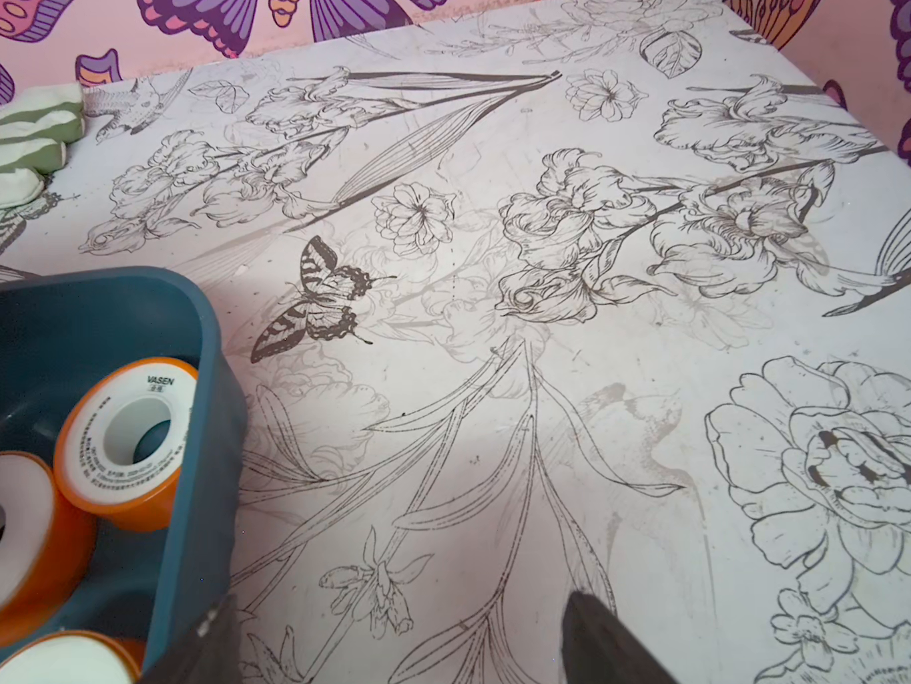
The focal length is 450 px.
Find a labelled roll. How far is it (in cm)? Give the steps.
Pixel: (125, 489)
Edge pixels: (106, 518), (136, 362)
Apparent size = sqrt((136 - 106)**2 + (518 - 362)**2) = 159 px
Actual size ~ 6.8 cm
Distance = focal length * actual size / apparent size = 450 * 6.8 / 159 = 19.2 cm
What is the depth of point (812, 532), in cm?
17.7
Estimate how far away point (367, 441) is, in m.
0.217
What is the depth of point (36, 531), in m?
0.178
